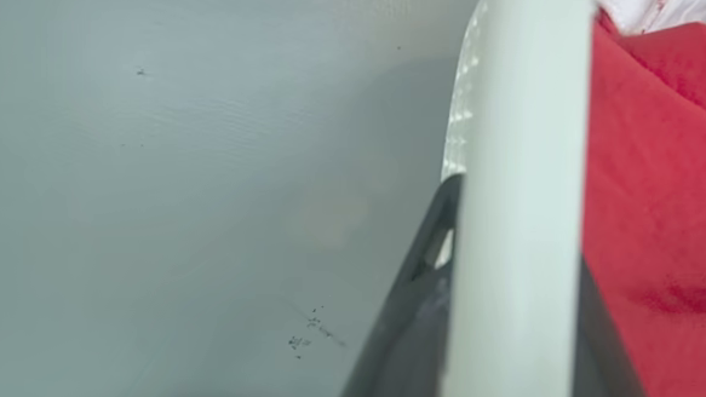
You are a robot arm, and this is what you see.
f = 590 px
Q1. depth from camera for the point at (208, 289)
In cm, please.
A1. 39.0 cm

Q2. What's the depth to the point at (33, 311), in cm?
A2. 39.7 cm

Q3. is the point at (165, 272) behind the point at (650, 76) depth-wise
Return a boolean.
A3. true

